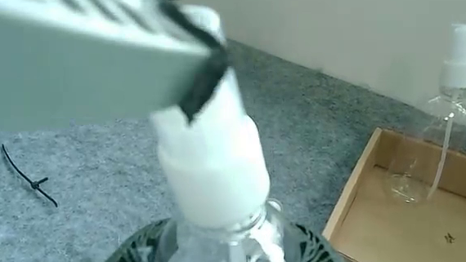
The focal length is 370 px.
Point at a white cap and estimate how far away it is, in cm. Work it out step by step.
Pixel: (460, 67)
Endpoints: (458, 87), (464, 25)
Size in the image = sqrt((464 - 458)**2 + (87 - 25)**2) = 62 px
True size ~ 4.1 cm
Depth = focal length * true size / size in the image = 370 * 4.1 / 62 = 24.5 cm
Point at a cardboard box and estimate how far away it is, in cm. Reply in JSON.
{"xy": [421, 257], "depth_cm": 27.5}
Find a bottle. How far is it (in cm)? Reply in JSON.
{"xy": [417, 165], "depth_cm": 32.4}
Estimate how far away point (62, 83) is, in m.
0.05
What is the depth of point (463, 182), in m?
0.32
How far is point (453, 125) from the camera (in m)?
0.27
